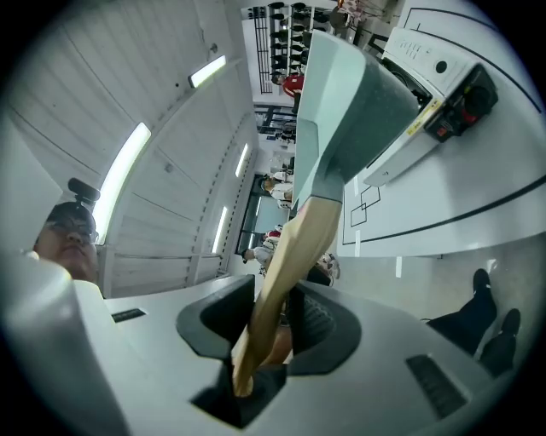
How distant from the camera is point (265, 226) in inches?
177.57

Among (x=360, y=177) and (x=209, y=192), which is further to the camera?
(x=209, y=192)

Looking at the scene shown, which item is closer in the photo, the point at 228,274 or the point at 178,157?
the point at 178,157

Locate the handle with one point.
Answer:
[294, 248]

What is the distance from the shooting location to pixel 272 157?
15.173 ft

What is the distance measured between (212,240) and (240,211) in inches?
57.51

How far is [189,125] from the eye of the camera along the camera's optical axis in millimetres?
1719

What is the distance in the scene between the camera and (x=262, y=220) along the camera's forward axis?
454.5 cm

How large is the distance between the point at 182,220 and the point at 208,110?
229.2cm

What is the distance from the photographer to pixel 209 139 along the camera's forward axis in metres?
2.394

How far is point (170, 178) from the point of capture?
166.4cm

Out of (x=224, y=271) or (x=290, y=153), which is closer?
(x=224, y=271)

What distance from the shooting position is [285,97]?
19.212 ft

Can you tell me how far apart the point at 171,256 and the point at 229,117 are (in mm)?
3550

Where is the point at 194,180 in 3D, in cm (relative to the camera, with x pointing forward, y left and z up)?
(229.0, 155.6, 71.7)

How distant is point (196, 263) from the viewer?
2515 mm

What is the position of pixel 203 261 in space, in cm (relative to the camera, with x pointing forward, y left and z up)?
(299.1, 179.8, -119.0)

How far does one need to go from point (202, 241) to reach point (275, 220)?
101.35 inches
